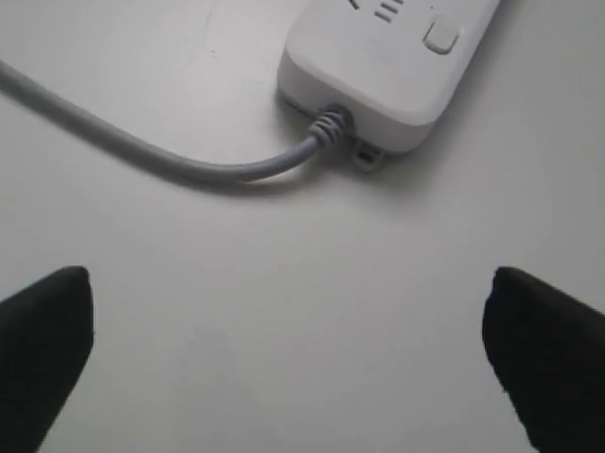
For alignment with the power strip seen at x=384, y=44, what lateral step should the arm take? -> Centering the tool tip on the power strip seen at x=384, y=44 calls for a sideways translation of 4 centimeters to the right.
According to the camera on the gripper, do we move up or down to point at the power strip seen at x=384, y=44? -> In the camera picture, the jaws need to travel toward the power strip seen at x=384, y=44 by going up.
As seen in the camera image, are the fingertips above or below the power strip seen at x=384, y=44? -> The fingertips appear below the power strip seen at x=384, y=44 in the camera image.
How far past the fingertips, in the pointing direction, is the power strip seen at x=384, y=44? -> Moving straight along its axis, the tool tip reaches the level of the power strip seen at x=384, y=44 after 10 centimeters.
